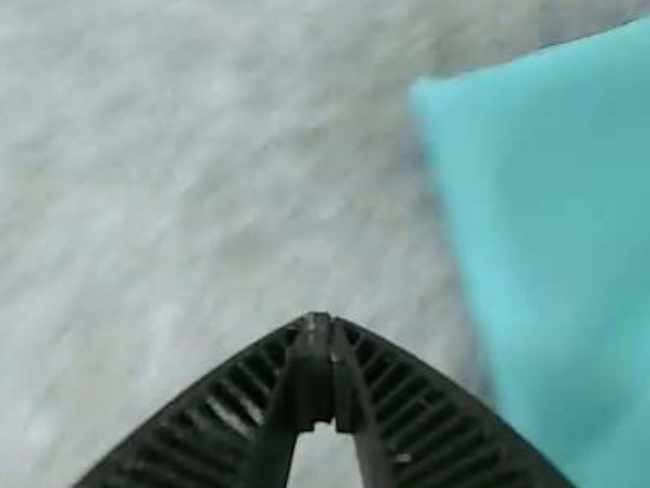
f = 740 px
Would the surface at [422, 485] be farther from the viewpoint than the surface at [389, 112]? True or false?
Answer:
False.
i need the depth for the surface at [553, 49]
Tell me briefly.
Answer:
That's 6.5 inches.
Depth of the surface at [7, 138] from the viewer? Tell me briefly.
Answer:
7.0 inches.
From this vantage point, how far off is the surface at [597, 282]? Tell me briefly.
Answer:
Around 6.5 inches.
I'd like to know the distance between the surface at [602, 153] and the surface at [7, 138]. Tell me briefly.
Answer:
About 5.4 inches apart.
